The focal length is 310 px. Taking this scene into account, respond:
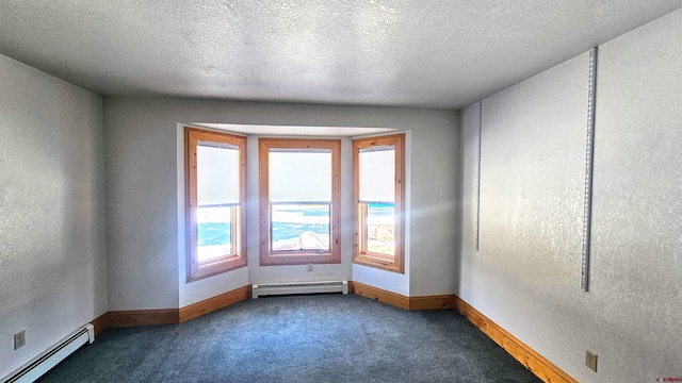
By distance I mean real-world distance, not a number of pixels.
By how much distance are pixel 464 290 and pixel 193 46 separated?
365 cm

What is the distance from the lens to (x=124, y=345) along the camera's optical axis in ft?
9.81

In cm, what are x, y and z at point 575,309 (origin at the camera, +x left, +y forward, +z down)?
(-166, 221, 83)

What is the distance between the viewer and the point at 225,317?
359cm

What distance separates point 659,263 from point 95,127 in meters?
4.61

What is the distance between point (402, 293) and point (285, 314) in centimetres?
145

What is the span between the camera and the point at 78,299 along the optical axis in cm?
293

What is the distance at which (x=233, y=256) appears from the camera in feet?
13.6

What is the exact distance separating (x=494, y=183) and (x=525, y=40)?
60.6 inches

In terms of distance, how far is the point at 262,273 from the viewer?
14.2 ft

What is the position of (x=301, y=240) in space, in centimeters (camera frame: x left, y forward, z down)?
(57, 447, 71)

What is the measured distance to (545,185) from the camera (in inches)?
98.3

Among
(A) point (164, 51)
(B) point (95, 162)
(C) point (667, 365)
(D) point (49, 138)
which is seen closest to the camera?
(C) point (667, 365)

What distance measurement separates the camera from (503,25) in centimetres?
177

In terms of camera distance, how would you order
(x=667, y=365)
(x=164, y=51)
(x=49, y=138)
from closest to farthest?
(x=667, y=365) → (x=164, y=51) → (x=49, y=138)

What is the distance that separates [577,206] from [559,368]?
4.02ft

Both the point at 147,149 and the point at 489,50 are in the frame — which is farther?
the point at 147,149

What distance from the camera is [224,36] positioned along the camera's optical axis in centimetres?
192

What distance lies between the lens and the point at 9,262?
2256mm

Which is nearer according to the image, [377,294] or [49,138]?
[49,138]

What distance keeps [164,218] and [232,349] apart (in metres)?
1.58

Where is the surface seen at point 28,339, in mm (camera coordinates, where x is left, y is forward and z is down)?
(2418, 2416, 1149)
